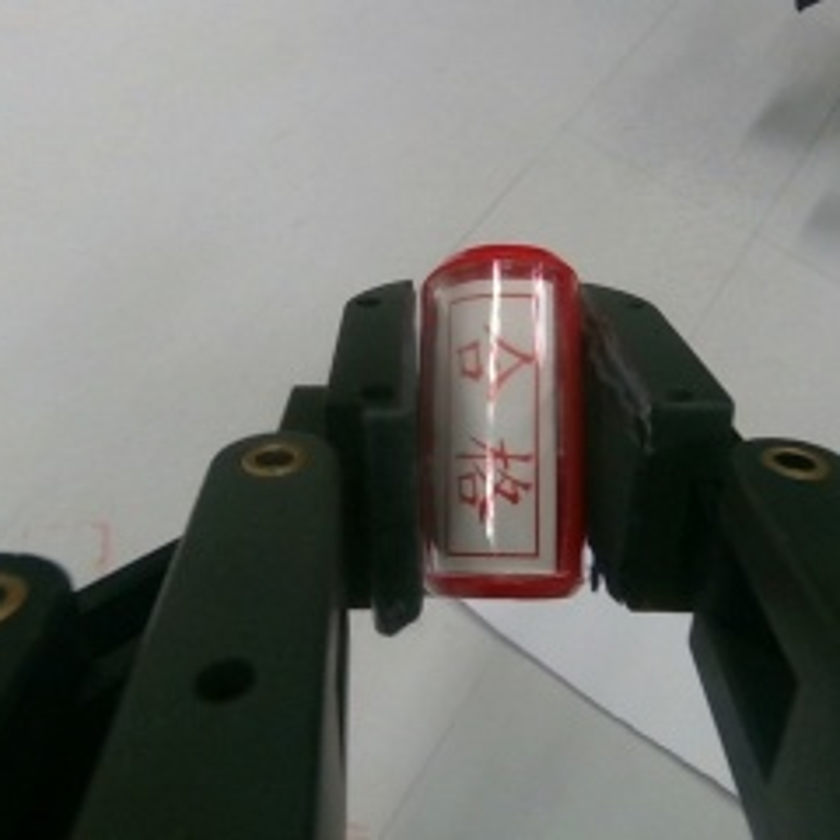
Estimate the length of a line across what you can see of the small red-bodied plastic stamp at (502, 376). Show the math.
True size ≈ 4.7 cm
Opposite edges: (502, 246), (502, 596)
Size in pixels = 596 − 246 = 350 px
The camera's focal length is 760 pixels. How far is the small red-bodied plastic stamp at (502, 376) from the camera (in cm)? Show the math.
Depth = focal length × true size / size in pixels = 760 × 4.7 / 350 = 10.2 cm
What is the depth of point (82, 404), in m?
0.244
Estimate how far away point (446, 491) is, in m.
0.101
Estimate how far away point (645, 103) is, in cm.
34.0
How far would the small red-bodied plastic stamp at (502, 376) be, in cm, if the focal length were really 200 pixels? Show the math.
Depth = focal length × true size / size in pixels = 200 × 4.7 / 350 = 2.7 cm
